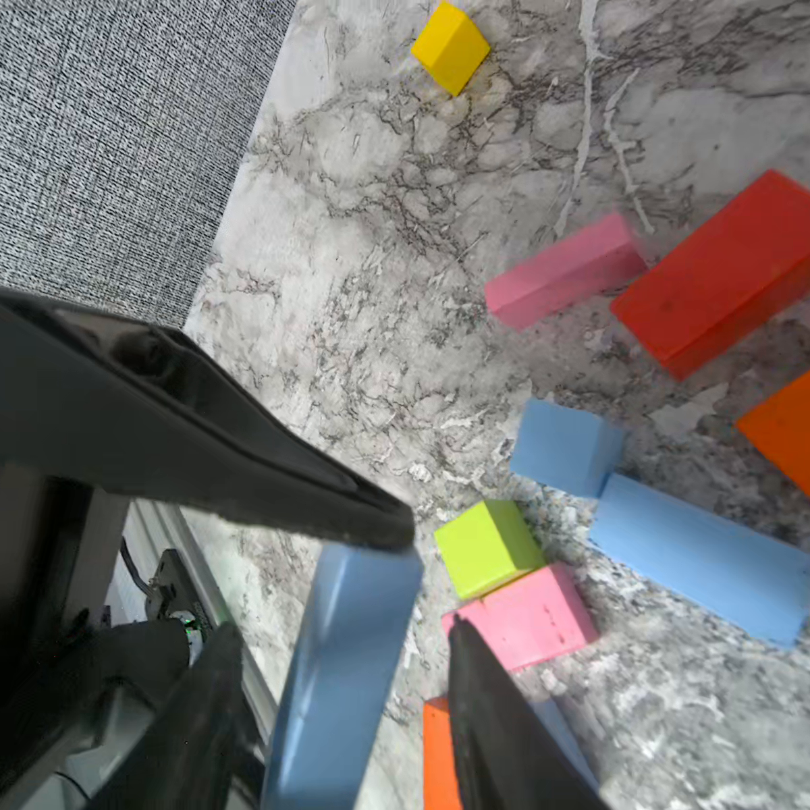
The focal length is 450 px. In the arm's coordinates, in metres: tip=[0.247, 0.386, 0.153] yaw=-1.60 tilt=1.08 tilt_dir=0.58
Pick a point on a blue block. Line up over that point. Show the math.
Blue block: pixel (746, 575)
Where the gripper would land: (347, 651)
Error right in the picture ~ 0.053 m
Error up in the picture ~ 0.015 m
Picture right, in the arm's axes = (cos(yaw), sin(yaw)) = (cos(-1.60), sin(-1.60)) = (-0.029, -1.000)
Picture up, in the arm's axes = (-sin(yaw), cos(yaw)) = (1.000, -0.029)
Move = error right * picture right + error up * picture up = 0.053 * (-0.029, -1.000) + 0.015 * (1.000, -0.029) = (0.013, -0.053) m
New position = tip + move = (0.247, 0.386) + (0.013, -0.053) = (0.260, 0.333) m
Distance to move = sqrt(0.013**2 + (-0.053)**2) = 0.055 m
Lined up before the move (within 0.02 m)? 0.055 >= 0.02, so no
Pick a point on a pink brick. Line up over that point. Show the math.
Pink brick: pixel (597, 260)
Where the gripper would land: (347, 651)
Error right in the picture ~ 0.032 m
Error up in the picture ~ 0.127 m
Picture right, in the arm's axes = (cos(yaw), sin(yaw)) = (cos(-1.60), sin(-1.60)) = (-0.029, -1.000)
Picture up, in the arm's axes = (-sin(yaw), cos(yaw)) = (1.000, -0.029)
Move = error right * picture right + error up * picture up = 0.032 * (-0.029, -1.000) + 0.127 * (1.000, -0.029) = (0.126, -0.036) m
New position = tip + move = (0.247, 0.386) + (0.126, -0.036) = (0.373, 0.350) m
Distance to move = sqrt(0.126**2 + (-0.036)**2) = 0.131 m
Lined up before the move (within 0.02 m)? 0.131 >= 0.02, so no
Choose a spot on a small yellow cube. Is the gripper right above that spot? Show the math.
Small yellow cube: pixel (449, 48)
Where the gripper would land: (347, 651)
Error right in the picture ~ -0.024 m, after correcting for the viewing angle (in raw pixels, the point is right of the landing spot)
Error up in the picture ~ 0.293 m
Picture right, in the arm's axes = (cos(yaw), sin(yaw)) = (cos(-1.60), sin(-1.60)) = (-0.029, -1.000)
Picture up, in the arm's axes = (-sin(yaw), cos(yaw)) = (1.000, -0.029)
Move = error right * picture right + error up * picture up = -0.024 * (-0.029, -1.000) + 0.293 * (1.000, -0.029) = (0.294, 0.016) m
New position = tip + move = (0.247, 0.386) + (0.294, 0.016) = (0.541, 0.402) m
Distance to move = sqrt(0.294**2 + 0.016**2) = 0.294 m
Lined up (within 0.02 m)? 0.294 >= 0.02, so no
